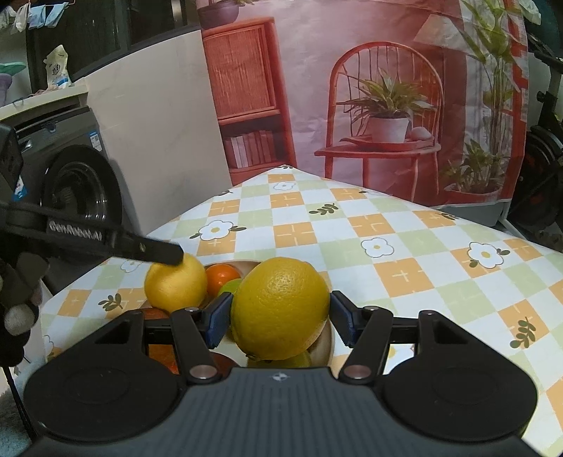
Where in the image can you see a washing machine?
(77,190)

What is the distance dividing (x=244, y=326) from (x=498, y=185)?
1.238 meters

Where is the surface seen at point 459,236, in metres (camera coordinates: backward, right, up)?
(-0.305, 0.250, -0.006)

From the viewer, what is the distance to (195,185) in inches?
44.80

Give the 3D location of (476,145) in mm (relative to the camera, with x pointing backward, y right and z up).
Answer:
(-754, 753, 332)

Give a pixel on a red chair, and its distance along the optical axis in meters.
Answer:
(383,105), 0.699 meters

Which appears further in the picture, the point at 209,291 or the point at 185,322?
the point at 209,291

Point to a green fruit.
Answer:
(229, 287)

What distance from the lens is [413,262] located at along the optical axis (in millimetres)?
278

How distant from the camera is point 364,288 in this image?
10.19 inches

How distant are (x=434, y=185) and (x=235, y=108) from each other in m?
0.745

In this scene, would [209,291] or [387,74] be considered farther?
[387,74]

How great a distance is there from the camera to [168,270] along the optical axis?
20.0 cm

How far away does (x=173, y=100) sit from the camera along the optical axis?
931 millimetres

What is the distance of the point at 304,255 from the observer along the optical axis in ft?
1.043

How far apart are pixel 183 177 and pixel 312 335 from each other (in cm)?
113.9

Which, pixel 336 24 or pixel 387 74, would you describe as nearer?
pixel 336 24

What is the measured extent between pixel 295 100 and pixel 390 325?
29.10 inches

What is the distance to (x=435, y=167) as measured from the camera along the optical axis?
809 mm

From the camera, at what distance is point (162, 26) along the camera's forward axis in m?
0.863
